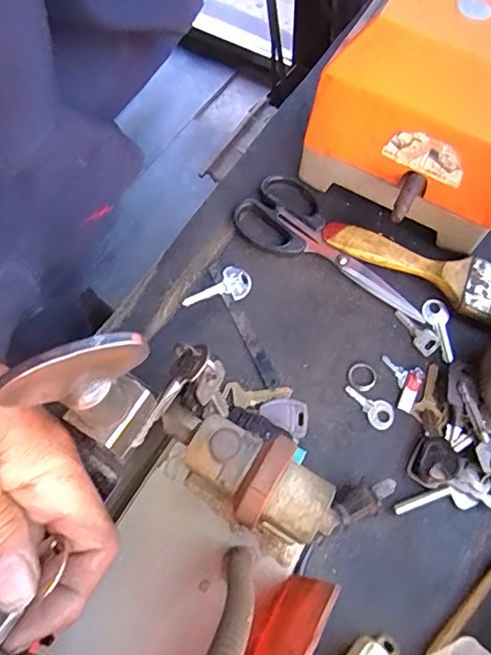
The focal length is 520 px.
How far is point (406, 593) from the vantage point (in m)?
0.333

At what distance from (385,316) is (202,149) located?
1.095 m

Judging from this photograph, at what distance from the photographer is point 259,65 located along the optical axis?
1373 mm

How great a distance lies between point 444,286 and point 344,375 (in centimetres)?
10.5

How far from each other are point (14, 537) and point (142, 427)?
0.060m

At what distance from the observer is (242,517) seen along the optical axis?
0.784ft

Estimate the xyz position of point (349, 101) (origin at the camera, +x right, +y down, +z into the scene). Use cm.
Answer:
(7.1, -15.4, 33.1)

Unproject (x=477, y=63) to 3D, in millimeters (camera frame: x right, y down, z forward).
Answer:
(139, -158, 280)

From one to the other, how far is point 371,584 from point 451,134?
0.921 ft

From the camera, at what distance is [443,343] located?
1.269 feet

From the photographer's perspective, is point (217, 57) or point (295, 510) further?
point (217, 57)

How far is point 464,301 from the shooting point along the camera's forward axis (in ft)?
1.267

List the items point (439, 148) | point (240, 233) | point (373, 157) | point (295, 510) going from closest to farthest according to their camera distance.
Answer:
point (295, 510), point (439, 148), point (373, 157), point (240, 233)

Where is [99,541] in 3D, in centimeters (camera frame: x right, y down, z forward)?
(-5.9, 8.5, 24.2)

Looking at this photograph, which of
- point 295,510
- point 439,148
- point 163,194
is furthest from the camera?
point 163,194

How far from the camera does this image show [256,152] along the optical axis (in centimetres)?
44.9

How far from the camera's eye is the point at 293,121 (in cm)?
46.4

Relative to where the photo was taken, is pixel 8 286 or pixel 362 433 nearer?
pixel 8 286

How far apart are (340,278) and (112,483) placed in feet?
0.727

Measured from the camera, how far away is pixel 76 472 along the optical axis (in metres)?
0.240

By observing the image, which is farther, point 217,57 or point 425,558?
point 217,57

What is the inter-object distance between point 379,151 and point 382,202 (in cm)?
5.0

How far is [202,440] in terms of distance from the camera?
9.52 inches
